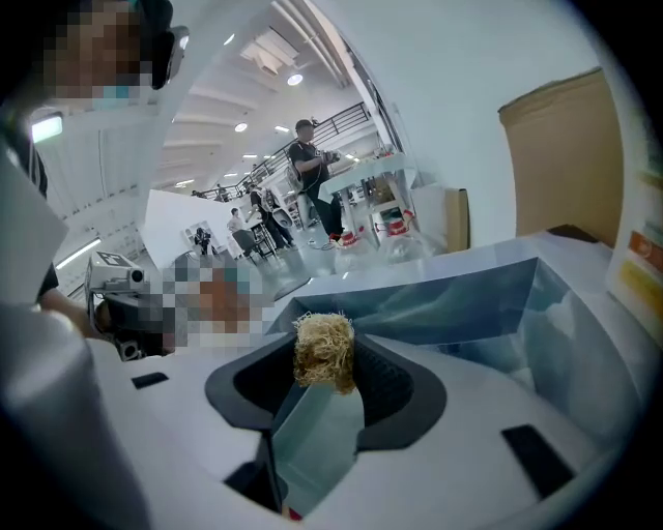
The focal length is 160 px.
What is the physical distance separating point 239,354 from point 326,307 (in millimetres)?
171

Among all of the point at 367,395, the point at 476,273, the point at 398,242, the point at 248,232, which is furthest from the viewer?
the point at 248,232

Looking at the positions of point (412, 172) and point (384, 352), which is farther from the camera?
point (412, 172)

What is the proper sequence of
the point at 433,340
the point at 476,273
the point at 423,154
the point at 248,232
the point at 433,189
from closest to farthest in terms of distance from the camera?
the point at 476,273, the point at 433,340, the point at 433,189, the point at 423,154, the point at 248,232

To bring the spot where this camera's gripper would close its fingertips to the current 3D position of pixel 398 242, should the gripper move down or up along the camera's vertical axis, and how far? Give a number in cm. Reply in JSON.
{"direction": "up", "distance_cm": 12.7}

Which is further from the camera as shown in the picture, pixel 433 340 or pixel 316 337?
pixel 433 340

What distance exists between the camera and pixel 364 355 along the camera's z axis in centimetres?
8.8

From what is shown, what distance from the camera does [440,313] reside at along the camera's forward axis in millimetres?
166

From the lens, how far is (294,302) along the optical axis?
0.807 feet

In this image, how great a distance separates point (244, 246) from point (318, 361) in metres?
3.293

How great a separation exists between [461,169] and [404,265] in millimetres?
658

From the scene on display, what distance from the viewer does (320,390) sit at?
18.4 centimetres

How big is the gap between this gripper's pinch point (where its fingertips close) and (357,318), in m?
0.127

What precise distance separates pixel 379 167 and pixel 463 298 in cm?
97.6

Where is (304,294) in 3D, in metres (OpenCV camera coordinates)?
(-0.041, 0.055, 0.240)

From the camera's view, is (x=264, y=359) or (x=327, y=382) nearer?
(x=264, y=359)

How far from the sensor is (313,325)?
10.3 centimetres

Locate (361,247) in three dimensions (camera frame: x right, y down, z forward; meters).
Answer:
(0.162, -0.061, 0.808)

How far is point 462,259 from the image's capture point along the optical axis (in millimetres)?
155

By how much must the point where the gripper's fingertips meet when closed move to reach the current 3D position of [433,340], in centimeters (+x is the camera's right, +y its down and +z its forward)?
(15.8, 6.5, 8.3)

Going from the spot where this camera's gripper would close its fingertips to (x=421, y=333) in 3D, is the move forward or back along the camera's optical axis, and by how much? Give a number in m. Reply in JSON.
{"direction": "forward", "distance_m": 0.085}

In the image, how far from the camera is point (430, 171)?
3.025ft

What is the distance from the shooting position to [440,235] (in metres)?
0.814

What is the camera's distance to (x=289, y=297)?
247 millimetres

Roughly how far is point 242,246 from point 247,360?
3.337 metres

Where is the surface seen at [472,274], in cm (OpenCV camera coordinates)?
(15.2, 1.6, 13.2)

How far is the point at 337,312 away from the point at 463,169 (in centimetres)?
73.6
